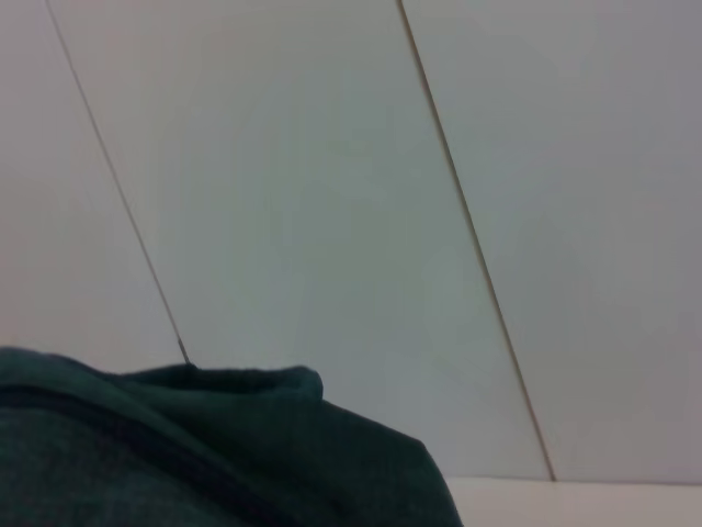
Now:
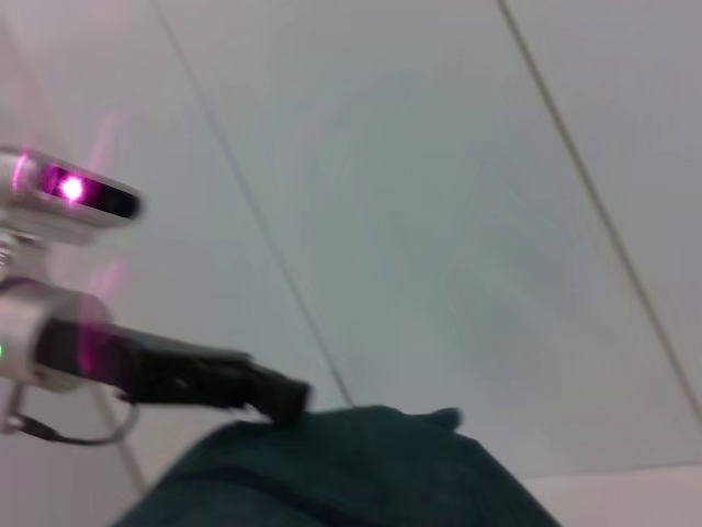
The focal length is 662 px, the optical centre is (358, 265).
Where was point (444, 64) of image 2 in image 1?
[325, 33]
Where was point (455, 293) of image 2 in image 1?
[316, 286]
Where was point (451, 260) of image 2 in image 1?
[314, 250]
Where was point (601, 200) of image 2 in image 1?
[472, 207]
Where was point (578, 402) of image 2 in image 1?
[427, 411]
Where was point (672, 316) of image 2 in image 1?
[527, 336]
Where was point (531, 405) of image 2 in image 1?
[381, 410]
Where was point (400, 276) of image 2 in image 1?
[260, 260]
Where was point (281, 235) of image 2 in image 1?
[133, 198]
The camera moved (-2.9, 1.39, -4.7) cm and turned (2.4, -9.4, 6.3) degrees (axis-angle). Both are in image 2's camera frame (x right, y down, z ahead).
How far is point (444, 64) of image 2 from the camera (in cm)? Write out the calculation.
In image 1: (325, 33)
Lens distortion: small
With the camera's turn undone = (325, 33) rotated by (-2.4, 9.4, -6.3) degrees = (410, 62)
Shift in x = 410 - 444 = -34 px
Pixels from centre = 410 - 358 = 52 px
Depth = (focal length * move right - pixels from centre * move ahead) / shift = (662 * (-2.9) - 52 * (-4.7)) / (-34) = (-1919.8 - (-244.4)) / (-34) = -1675.4 / (-34) = 49.3 cm
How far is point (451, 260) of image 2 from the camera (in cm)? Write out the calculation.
In image 1: (314, 250)
Lens distortion: small
With the camera's turn undone = (314, 250) rotated by (-2.4, 9.4, -6.3) degrees = (423, 277)
Shift in x = 423 - 451 = -28 px
Pixels from centre = 423 - 358 = 65 px
Depth = (focal length * move right - pixels from centre * move ahead) / shift = (662 * (-2.9) - 65 * (-4.7)) / (-28) = (-1919.8 - (-305.5)) / (-28) = -1614.3 / (-28) = 57.7 cm
